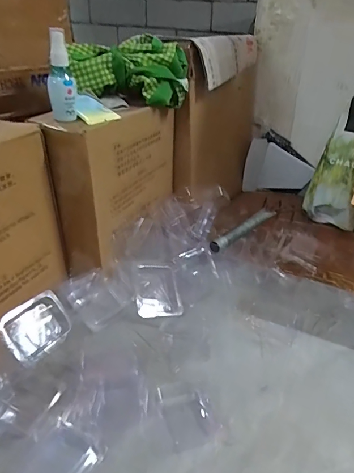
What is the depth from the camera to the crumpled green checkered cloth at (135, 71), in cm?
66.8
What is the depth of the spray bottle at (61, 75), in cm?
53.4
